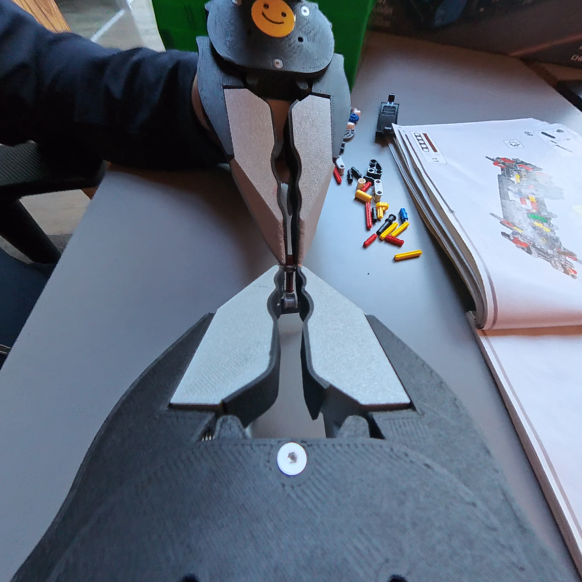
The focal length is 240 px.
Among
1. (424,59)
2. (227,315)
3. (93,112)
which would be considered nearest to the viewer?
(227,315)

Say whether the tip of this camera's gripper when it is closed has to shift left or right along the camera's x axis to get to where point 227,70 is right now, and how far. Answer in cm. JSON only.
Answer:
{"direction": "left", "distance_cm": 3.6}

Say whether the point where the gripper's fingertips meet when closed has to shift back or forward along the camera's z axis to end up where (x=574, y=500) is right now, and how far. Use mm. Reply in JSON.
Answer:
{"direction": "back", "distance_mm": 28}

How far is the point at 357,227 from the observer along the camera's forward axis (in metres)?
0.226

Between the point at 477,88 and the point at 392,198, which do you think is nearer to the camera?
the point at 392,198

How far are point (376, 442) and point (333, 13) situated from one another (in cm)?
41.9

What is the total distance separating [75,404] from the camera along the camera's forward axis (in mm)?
156

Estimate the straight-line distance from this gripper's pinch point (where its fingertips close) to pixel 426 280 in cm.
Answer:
11.8

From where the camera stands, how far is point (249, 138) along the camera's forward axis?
137 millimetres

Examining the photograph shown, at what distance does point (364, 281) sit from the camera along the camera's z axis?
0.645 feet

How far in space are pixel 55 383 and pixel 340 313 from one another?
0.641ft

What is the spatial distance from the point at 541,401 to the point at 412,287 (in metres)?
0.100

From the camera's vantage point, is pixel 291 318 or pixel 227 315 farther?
pixel 291 318

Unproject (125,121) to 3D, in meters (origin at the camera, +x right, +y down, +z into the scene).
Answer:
(-0.158, -0.163, 0.234)

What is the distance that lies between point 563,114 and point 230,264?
1.499ft

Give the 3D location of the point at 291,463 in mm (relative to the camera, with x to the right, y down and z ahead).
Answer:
(0, 37, 53)

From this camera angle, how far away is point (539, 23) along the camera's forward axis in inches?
14.15

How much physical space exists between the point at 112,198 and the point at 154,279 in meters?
0.122

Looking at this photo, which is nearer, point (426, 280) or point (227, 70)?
point (227, 70)

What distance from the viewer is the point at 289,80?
147 mm

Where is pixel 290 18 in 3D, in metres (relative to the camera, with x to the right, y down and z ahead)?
(0.000, -0.162, 0.145)

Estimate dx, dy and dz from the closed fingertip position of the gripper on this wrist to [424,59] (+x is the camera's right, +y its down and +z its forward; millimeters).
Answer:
(219, -364, 246)

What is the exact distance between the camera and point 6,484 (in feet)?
0.448

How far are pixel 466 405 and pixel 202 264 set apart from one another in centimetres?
21.4

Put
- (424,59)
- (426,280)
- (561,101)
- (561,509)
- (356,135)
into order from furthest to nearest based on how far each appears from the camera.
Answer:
(424,59) → (561,101) → (356,135) → (426,280) → (561,509)

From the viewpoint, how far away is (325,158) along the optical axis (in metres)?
0.145

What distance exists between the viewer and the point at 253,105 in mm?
139
